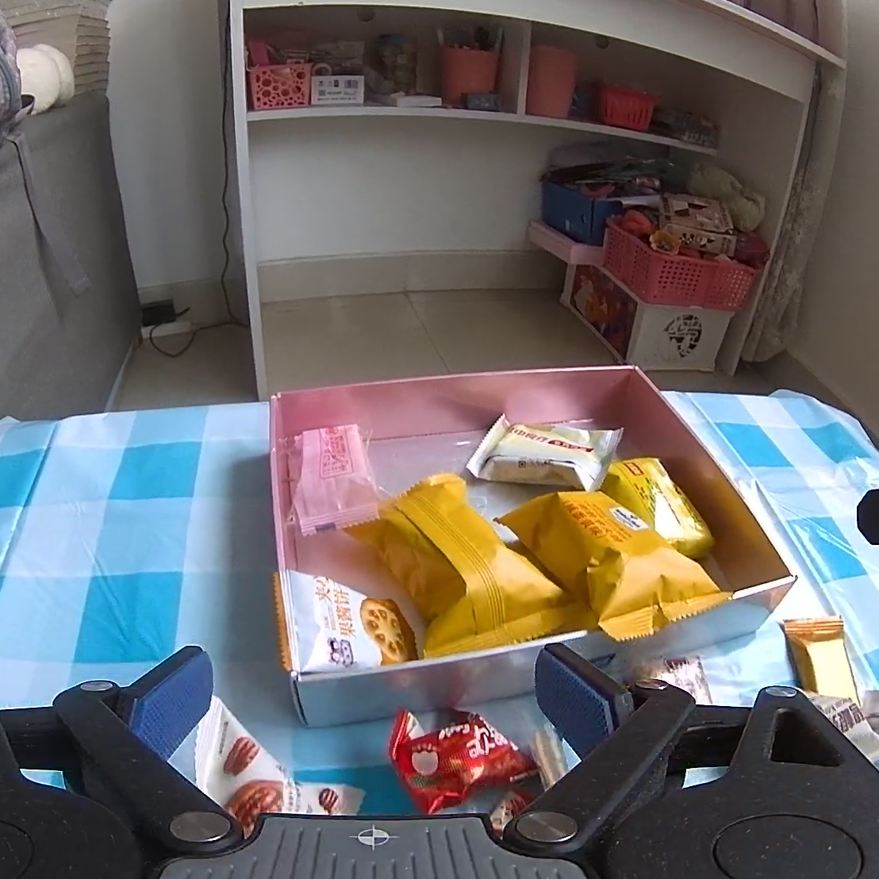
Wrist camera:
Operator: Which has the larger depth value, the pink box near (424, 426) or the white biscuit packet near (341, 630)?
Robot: pink box
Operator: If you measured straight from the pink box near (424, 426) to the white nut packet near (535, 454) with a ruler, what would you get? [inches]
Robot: 3.2
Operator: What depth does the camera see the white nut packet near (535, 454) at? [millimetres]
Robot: 341
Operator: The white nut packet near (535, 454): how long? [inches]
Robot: 3.3
